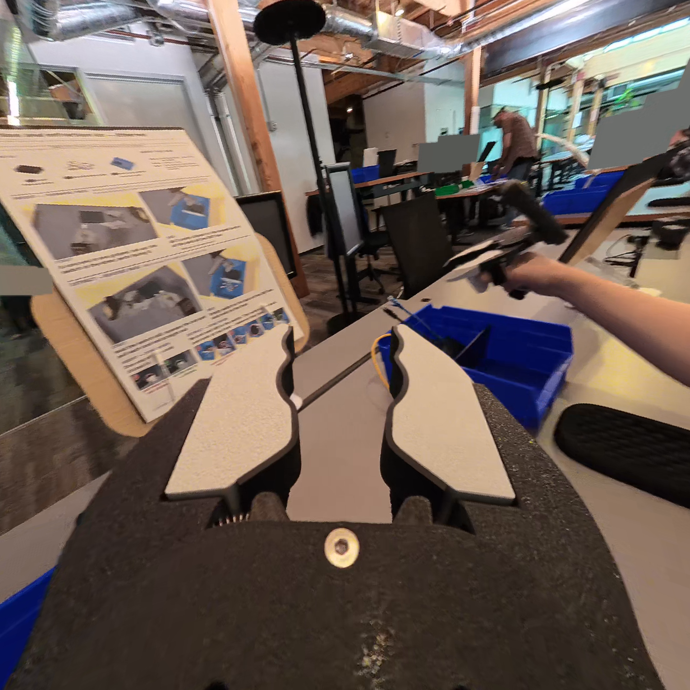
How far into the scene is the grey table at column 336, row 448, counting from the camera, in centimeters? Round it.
49 cm
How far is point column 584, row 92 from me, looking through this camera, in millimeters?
4802 mm
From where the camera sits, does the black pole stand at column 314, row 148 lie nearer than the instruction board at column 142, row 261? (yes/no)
No
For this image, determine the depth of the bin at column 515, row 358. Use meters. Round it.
0.60 m
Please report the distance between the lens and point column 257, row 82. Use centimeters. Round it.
438 cm
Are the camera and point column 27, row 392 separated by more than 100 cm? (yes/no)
Yes
